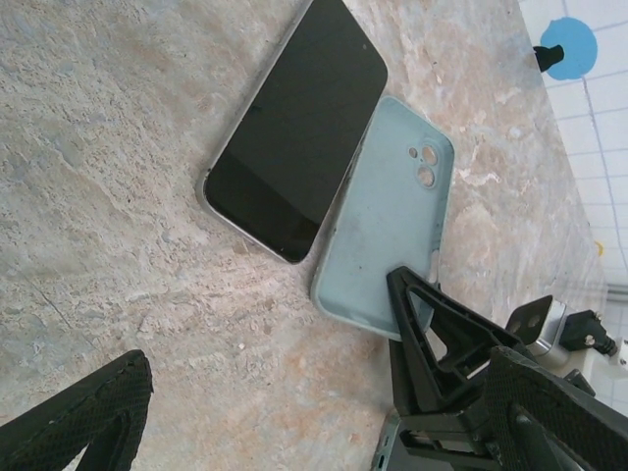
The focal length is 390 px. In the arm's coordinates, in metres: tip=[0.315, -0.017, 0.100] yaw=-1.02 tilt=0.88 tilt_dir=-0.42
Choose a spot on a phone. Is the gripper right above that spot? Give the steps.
Phone: at (294, 128)
Where the gripper would land: (162, 311)
Offset right in the image ≈ 0.067 m
Offset up in the image ≈ 0.086 m
Image right, in the arm's axes = (cos(yaw), sin(yaw)) = (cos(-1.02), sin(-1.02)) = (0.523, -0.852)
Image up, in the arm's axes = (-sin(yaw), cos(yaw)) = (0.852, 0.523)
Move = offset right * image right + offset up * image up = 0.067 * (0.523, -0.852) + 0.086 * (0.852, 0.523) = (0.108, -0.012) m
New position = tip + move = (0.315, -0.017) + (0.108, -0.012) = (0.423, -0.029) m
Distance to move = sqrt(0.108^2 + (-0.012)^2) = 0.109 m
Lined up (within 0.02 m)? 0.109 >= 0.02, so no
